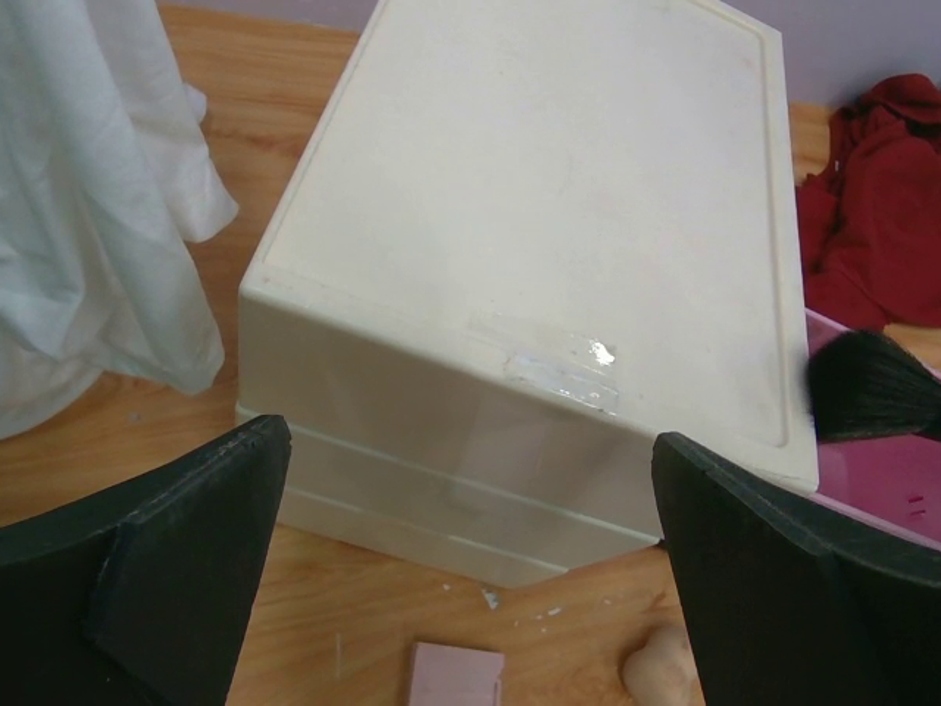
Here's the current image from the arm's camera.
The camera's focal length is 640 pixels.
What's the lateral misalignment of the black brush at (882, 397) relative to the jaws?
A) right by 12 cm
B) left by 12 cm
A
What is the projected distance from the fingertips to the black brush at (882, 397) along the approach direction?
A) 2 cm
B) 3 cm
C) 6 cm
B
